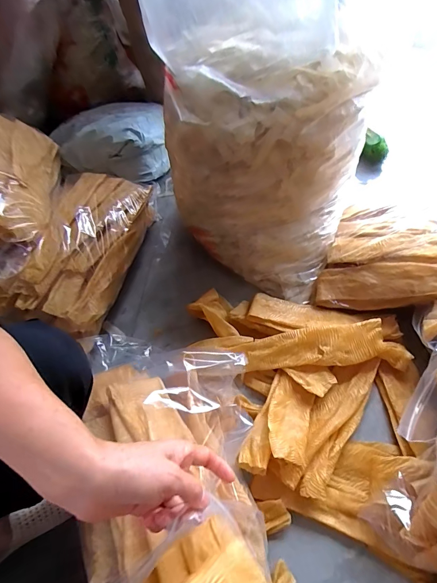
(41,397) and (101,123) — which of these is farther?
(101,123)

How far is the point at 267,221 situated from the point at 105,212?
0.373 metres

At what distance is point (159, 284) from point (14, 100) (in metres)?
0.664

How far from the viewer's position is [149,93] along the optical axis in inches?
47.00

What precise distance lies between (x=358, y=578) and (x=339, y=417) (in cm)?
22.9

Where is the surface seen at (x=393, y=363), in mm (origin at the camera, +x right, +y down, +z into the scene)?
(332, 136, 615)

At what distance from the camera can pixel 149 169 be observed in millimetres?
911

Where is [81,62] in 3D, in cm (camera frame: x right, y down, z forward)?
(-41.5, -70.0, 106.2)

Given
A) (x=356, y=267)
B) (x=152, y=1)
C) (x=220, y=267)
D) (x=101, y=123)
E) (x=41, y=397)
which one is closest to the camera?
(x=41, y=397)

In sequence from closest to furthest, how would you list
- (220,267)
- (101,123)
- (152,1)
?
(152,1) → (220,267) → (101,123)

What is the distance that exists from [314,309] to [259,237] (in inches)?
7.73

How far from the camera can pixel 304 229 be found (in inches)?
27.66

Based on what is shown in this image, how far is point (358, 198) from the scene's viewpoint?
0.908 m

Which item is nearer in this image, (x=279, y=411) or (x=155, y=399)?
(x=155, y=399)

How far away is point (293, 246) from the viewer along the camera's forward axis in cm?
71.3

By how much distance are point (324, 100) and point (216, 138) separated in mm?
183

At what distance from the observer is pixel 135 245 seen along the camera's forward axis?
2.611ft

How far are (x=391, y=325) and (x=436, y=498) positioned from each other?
326mm

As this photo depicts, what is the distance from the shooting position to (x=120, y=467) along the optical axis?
251mm

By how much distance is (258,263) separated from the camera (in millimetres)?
742

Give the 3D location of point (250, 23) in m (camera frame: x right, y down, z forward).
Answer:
(0.058, -0.466, 0.591)

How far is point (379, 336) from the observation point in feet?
2.045

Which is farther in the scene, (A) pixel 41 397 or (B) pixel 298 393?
(B) pixel 298 393
